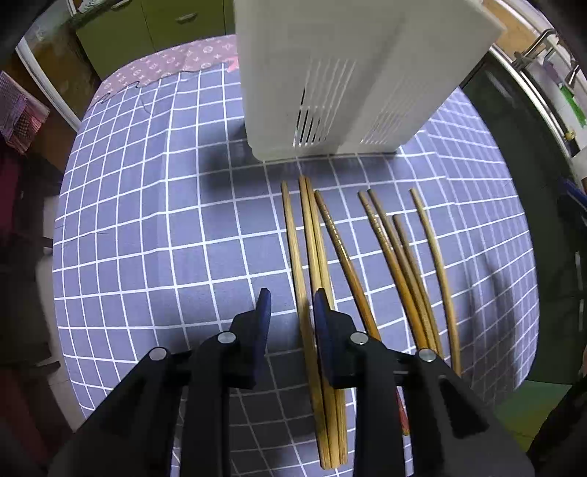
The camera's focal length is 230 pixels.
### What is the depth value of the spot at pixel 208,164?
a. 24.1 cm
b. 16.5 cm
b

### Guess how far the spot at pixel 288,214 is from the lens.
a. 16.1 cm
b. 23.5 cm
a

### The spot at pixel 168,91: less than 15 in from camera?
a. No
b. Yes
b

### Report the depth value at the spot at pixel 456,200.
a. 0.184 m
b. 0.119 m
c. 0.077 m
a

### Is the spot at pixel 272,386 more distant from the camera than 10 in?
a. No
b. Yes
a

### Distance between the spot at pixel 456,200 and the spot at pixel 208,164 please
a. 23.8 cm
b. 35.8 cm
a

